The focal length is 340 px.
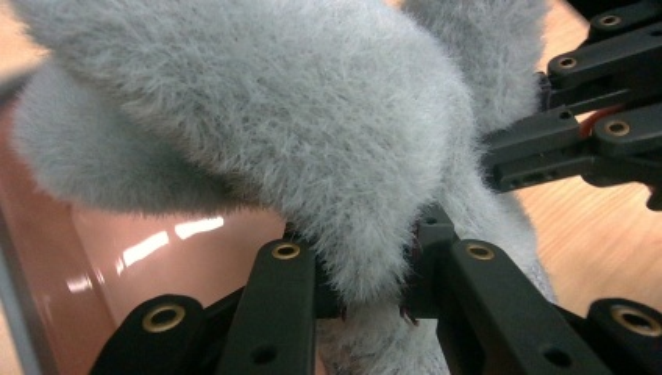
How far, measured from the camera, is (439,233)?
0.262ft

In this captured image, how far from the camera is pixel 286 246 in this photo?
76 millimetres

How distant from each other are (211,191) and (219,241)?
0.165m

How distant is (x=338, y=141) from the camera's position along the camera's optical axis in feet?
0.244

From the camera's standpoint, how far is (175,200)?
0.086 metres

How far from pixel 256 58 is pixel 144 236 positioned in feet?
0.666

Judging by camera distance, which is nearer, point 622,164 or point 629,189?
point 622,164

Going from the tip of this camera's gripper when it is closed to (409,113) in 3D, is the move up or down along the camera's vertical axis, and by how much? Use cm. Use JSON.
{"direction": "up", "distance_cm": 2.5}

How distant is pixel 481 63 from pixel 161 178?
10.8 cm

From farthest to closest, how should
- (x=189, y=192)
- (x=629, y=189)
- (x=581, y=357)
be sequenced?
(x=629, y=189) > (x=189, y=192) > (x=581, y=357)

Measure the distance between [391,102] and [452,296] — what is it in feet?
0.148

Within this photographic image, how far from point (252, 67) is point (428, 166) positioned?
4.7 centimetres

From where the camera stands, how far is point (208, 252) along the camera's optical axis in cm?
23.6

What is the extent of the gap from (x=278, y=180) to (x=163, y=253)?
0.624 feet

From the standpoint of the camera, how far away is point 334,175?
0.246 feet

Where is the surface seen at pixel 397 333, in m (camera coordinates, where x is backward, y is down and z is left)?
(-0.089, 0.038, -0.017)

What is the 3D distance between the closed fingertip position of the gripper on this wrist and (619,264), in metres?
0.329

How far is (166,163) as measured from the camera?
3.25 inches

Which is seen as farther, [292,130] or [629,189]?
[629,189]

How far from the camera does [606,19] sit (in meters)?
0.113

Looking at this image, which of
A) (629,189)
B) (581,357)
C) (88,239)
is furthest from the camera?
(629,189)

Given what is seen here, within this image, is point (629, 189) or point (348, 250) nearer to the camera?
point (348, 250)

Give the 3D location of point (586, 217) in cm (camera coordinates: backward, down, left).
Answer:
(-32.7, 2.9, -24.8)

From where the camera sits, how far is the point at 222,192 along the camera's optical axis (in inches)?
3.45

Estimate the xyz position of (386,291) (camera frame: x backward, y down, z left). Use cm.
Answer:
(-8.1, 2.5, -1.3)

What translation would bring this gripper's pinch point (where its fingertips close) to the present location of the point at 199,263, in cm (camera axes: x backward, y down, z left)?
(-11.8, 4.4, 10.0)

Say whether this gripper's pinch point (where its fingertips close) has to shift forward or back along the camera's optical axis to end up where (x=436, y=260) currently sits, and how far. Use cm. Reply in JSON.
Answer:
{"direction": "back", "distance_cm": 3.4}
